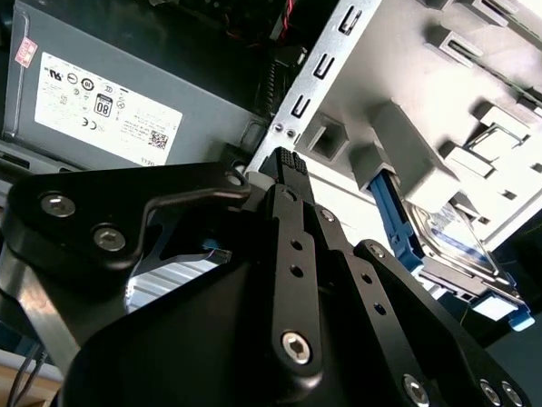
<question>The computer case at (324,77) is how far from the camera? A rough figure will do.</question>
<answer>The depth is 0.17 m.</answer>
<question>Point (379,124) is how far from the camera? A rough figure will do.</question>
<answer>The depth is 0.34 m.</answer>
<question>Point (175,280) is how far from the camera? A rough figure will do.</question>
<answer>The depth is 0.49 m.</answer>
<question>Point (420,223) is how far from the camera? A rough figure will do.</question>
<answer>The depth is 0.29 m.</answer>
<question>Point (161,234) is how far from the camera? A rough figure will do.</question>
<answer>The depth is 0.10 m.</answer>
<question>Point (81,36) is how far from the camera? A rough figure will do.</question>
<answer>The depth is 0.18 m.</answer>
